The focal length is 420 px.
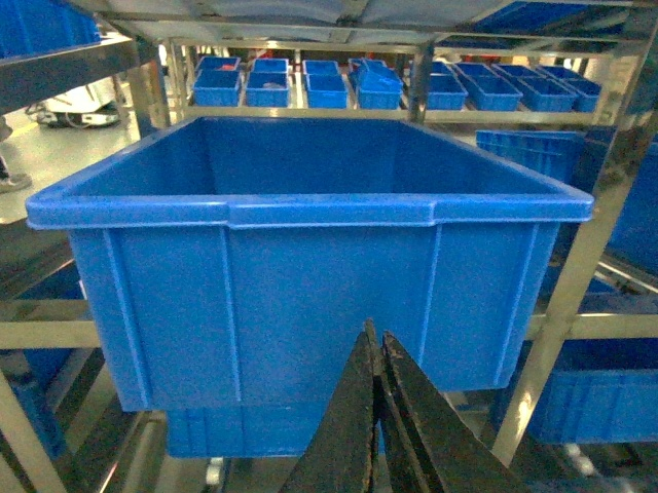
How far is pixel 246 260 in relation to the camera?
10.24 inches

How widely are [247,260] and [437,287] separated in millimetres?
129

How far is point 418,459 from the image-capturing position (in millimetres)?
70

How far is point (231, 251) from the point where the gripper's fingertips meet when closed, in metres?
0.175

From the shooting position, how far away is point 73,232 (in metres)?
0.242

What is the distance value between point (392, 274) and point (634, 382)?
0.701 meters

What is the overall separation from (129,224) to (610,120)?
0.404 metres

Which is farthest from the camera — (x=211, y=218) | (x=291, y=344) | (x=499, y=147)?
(x=499, y=147)

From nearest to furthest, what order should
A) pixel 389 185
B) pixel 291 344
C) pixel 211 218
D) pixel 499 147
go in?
1. pixel 211 218
2. pixel 291 344
3. pixel 389 185
4. pixel 499 147

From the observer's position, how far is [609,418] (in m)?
0.775

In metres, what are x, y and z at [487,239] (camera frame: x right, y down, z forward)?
(0.097, -0.012, 0.274)

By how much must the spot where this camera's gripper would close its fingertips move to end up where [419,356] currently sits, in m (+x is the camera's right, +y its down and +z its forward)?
(0.050, 0.050, 0.207)

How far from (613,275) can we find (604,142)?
0.332m

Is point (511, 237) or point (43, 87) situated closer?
point (511, 237)

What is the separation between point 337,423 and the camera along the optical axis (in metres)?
0.070

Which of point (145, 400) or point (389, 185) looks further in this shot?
point (389, 185)

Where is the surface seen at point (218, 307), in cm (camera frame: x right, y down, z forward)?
(-7.9, 3.2, 27.4)

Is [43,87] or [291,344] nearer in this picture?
[291,344]

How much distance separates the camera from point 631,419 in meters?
0.785

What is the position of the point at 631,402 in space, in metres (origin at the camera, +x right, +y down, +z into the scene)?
(0.536, 0.264, 0.763)

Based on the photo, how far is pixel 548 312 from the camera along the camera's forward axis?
45.9cm

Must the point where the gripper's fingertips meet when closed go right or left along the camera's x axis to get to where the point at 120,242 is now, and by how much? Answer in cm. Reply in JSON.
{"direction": "left", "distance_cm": 13.9}

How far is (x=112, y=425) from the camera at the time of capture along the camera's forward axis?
2.601ft

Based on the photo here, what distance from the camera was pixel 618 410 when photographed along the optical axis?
77.0 centimetres

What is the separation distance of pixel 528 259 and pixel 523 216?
0.036 meters

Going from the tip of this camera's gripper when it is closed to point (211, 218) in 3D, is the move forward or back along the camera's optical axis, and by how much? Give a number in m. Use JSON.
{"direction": "forward", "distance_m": 0.139}

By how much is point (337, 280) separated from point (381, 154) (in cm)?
47.0
